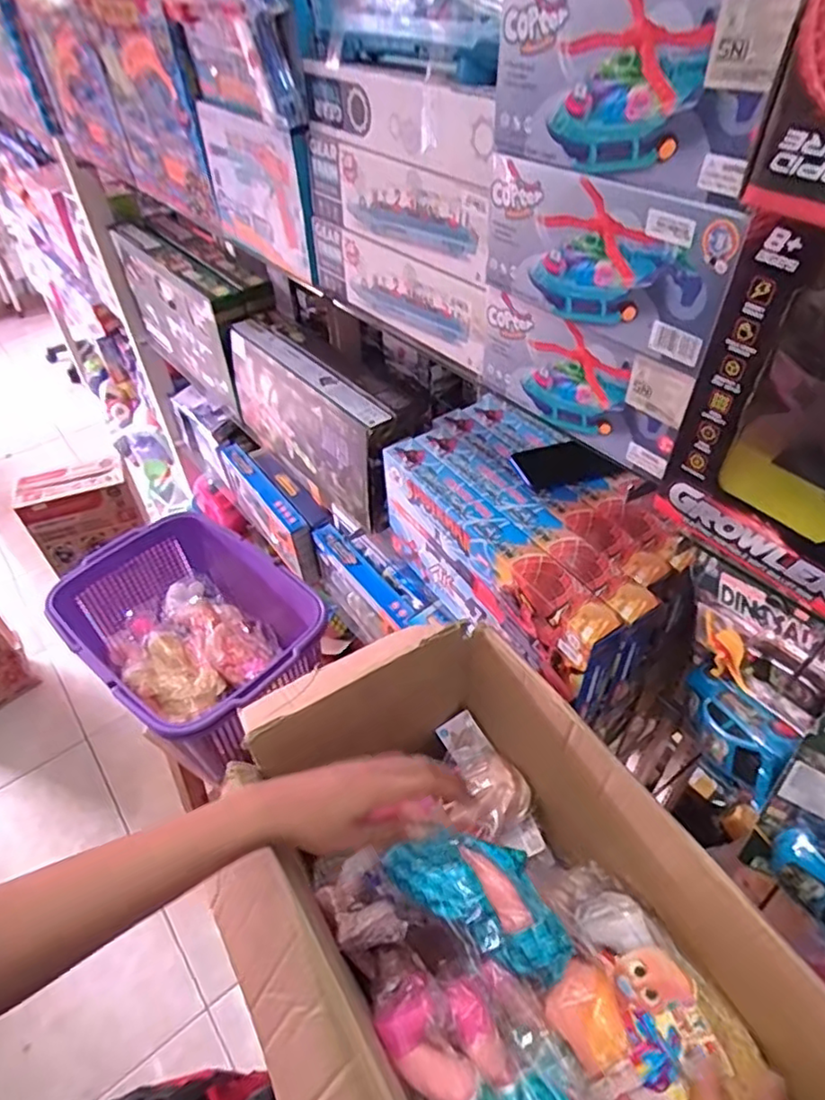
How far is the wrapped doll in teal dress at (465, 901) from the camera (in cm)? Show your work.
Edge pixels: (388, 849), (561, 978)
True span ≈ 19.9 cm
Span in pixels = √((561 − 388)² + (978 − 849)²) = 216 px
Focal length ≈ 620 px
Depth = focal length × true span / span in pixels = 620 × 19.9 / 216 = 57.1 cm
